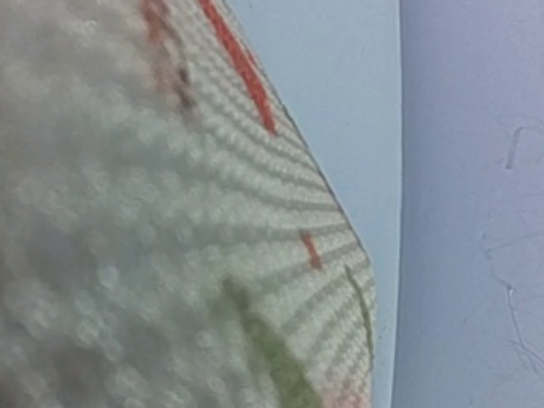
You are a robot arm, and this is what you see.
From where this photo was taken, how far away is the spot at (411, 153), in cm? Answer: 56.0 centimeters.
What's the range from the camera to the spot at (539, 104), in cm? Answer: 51.0 centimeters.
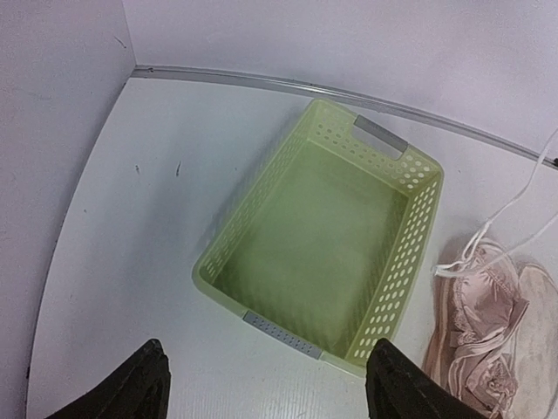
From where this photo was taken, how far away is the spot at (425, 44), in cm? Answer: 42.1 centimeters.
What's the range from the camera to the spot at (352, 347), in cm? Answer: 32.4 centimeters.
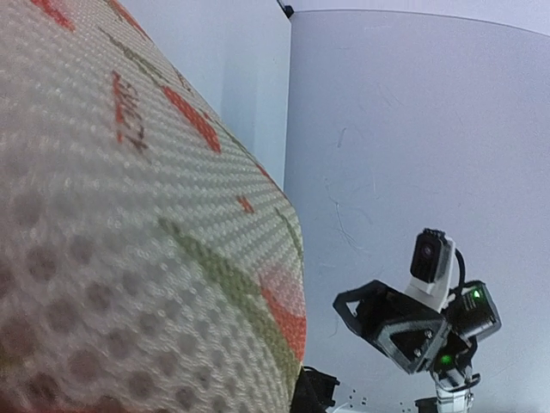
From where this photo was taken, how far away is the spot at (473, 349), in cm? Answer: 28.3 centimeters.
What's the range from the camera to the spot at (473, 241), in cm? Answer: 52.0 centimeters.
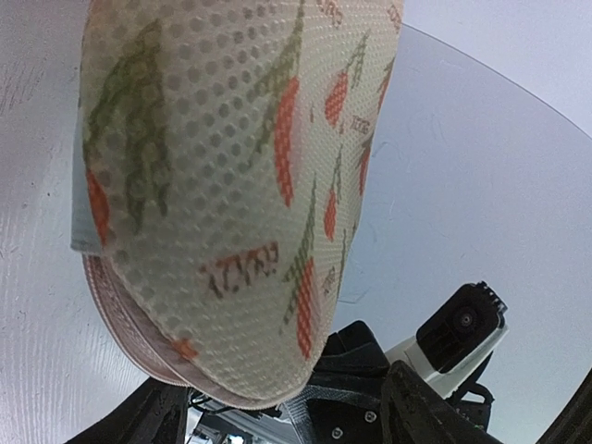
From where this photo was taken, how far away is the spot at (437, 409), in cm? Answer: 6.2 centimeters.
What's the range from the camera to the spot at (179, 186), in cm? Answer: 5.0 centimeters.
